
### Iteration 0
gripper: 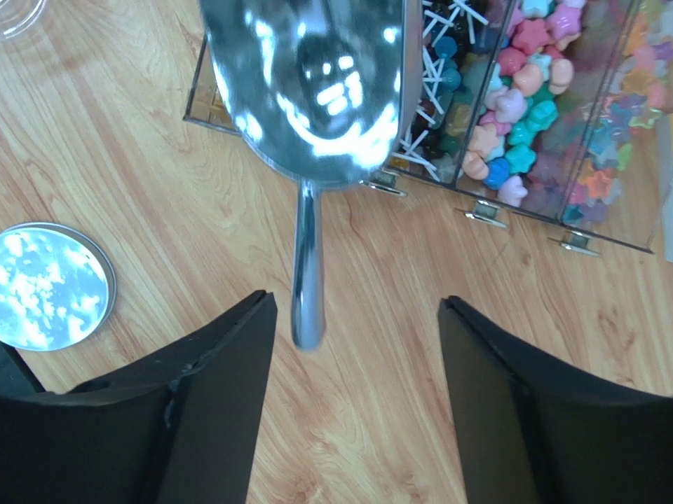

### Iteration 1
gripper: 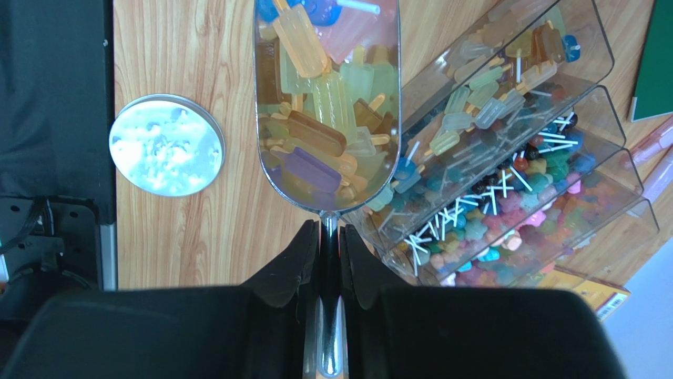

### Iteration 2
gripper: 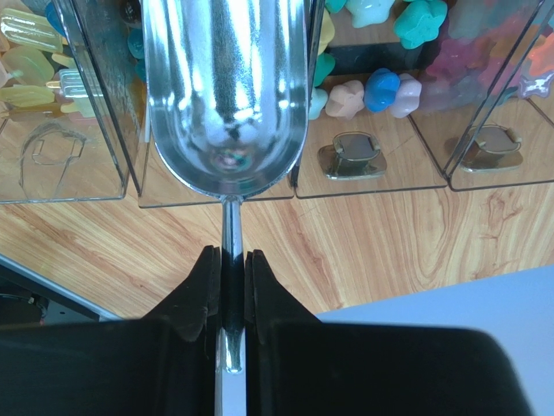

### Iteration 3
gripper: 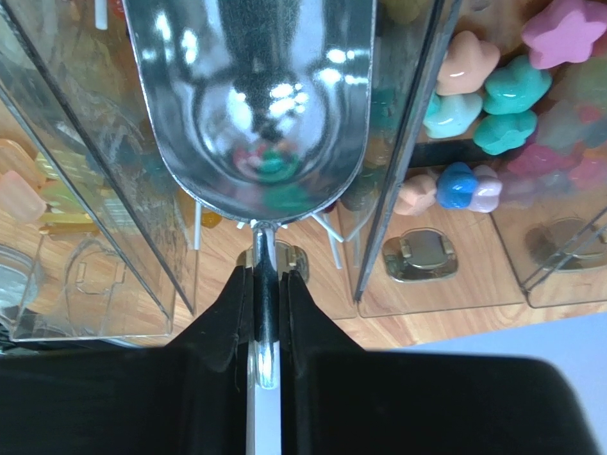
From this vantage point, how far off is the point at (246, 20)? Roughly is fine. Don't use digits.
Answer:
Four inches.
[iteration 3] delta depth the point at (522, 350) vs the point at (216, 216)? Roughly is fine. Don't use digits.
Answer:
Eleven inches.
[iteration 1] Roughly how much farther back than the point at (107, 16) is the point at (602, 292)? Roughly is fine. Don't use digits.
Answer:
Eleven inches.
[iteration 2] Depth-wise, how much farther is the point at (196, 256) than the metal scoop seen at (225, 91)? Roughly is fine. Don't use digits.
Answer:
Ten inches.
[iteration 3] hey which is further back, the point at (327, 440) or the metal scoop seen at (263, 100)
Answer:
The metal scoop seen at (263, 100).
